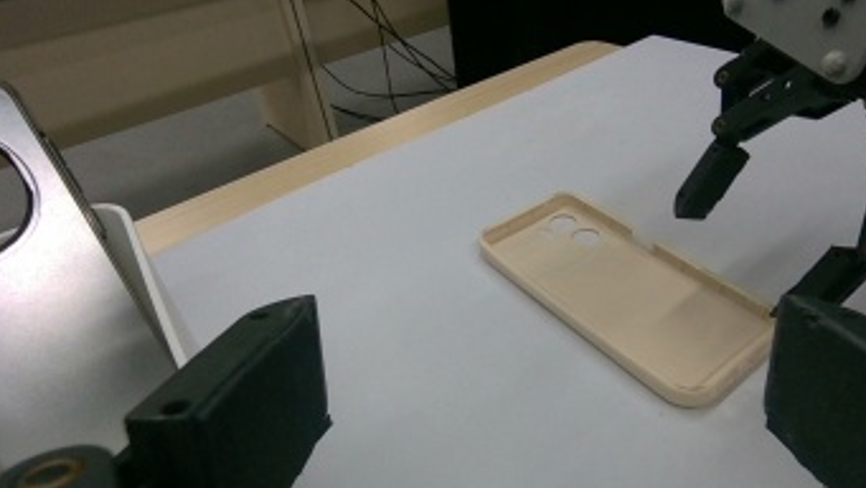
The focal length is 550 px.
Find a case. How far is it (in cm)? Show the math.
Location: (626, 291)
Edges: (496, 226), (751, 372)
Apparent size = √((751 − 496)² + (372 − 226)²) = 294 px
Actual size ≈ 17.5 cm
Depth = focal length × actual size ÷ apparent size = 550 × 17.5 ÷ 294 = 32.7 cm
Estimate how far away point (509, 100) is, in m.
0.524
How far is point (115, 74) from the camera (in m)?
1.357
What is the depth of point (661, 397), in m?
0.257
